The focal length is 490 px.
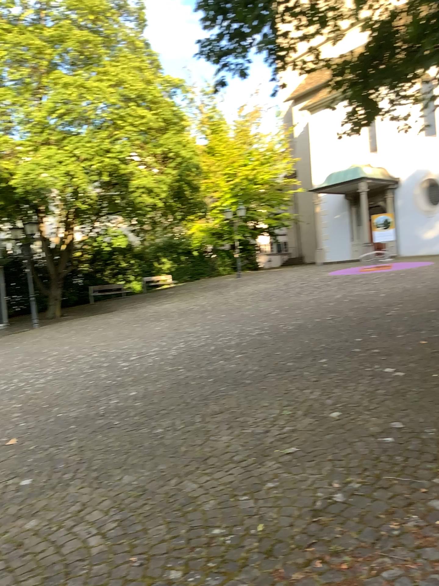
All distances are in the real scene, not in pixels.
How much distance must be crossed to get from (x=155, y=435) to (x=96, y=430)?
2.12 ft

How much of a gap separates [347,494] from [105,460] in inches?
73.0

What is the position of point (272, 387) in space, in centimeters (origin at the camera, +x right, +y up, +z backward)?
(54, -100, -485)

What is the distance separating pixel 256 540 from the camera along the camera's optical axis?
2.31 metres

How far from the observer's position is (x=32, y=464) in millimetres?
3748

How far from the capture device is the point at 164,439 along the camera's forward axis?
3850mm

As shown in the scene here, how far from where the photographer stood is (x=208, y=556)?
2.23 metres

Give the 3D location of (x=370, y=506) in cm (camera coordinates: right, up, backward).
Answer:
(77, -111, -245)

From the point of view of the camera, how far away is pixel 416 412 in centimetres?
365

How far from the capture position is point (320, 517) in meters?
2.42

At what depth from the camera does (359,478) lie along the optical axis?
275 centimetres

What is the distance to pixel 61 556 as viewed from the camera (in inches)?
96.7

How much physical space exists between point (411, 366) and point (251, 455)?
2397 mm

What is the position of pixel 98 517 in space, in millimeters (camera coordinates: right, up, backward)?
(-692, -1328, -2799)

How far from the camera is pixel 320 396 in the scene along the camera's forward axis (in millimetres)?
4359
